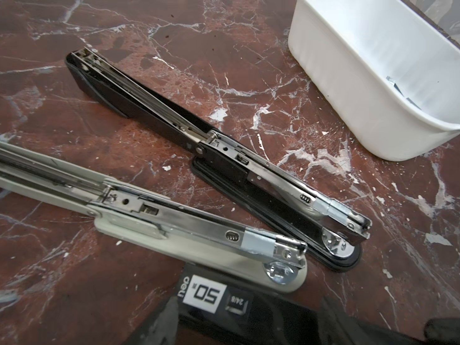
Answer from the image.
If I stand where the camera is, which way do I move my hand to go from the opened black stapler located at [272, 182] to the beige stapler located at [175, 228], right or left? left
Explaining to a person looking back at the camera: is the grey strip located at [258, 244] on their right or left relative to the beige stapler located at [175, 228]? left
